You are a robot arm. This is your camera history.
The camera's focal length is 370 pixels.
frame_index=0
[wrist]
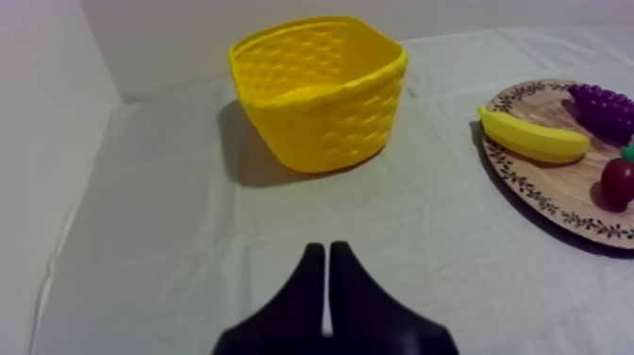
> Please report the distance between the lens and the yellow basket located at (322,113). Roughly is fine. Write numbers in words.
thirty-five centimetres
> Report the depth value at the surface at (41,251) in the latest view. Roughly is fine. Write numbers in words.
thirty-seven centimetres
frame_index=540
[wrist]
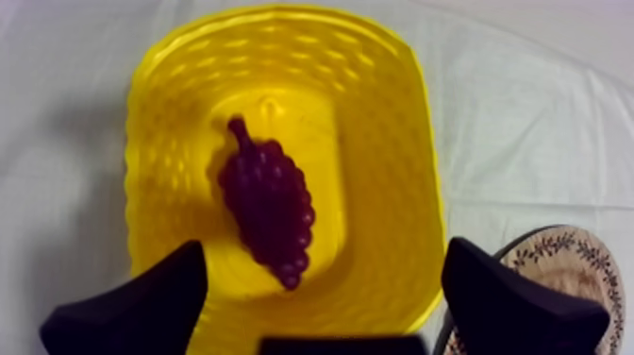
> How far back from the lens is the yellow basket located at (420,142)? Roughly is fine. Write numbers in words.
twenty-three centimetres
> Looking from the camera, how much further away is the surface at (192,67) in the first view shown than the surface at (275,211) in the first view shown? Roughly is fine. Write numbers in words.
twenty-six centimetres
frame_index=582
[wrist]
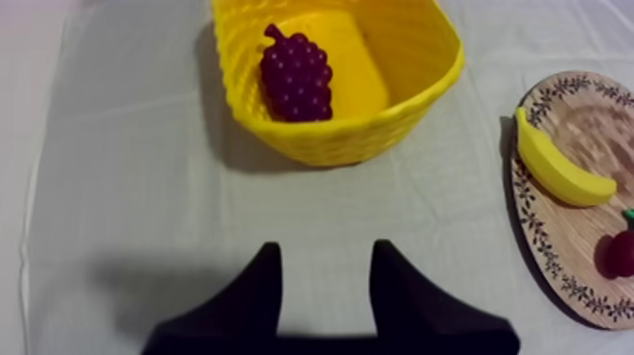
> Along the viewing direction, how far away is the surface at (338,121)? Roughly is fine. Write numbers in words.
twenty-five centimetres
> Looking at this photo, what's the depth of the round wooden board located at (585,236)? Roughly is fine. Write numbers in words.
thirty-two centimetres
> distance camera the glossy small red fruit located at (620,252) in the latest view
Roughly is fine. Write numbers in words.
twenty-eight centimetres
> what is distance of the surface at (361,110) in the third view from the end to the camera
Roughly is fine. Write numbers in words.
thirty-seven centimetres
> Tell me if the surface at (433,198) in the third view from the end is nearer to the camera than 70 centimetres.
yes
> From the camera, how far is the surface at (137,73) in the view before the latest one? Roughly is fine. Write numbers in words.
twenty centimetres
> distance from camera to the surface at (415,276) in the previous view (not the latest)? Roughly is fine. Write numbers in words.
twenty-three centimetres
